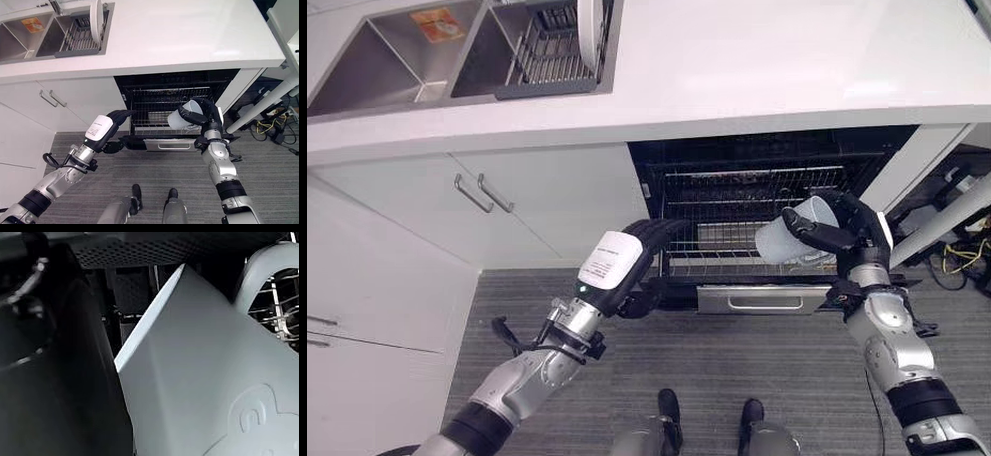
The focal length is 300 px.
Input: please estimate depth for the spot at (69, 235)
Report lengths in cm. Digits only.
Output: 5.9
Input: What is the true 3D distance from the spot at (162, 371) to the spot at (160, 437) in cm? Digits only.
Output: 1.9
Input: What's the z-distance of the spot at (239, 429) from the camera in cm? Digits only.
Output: 8.6
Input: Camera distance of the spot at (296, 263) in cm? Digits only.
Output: 10.4
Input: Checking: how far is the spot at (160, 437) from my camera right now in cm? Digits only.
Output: 8.3
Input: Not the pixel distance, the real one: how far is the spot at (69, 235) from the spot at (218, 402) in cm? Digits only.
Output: 5.7
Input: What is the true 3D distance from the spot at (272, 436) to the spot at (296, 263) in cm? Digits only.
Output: 5.8
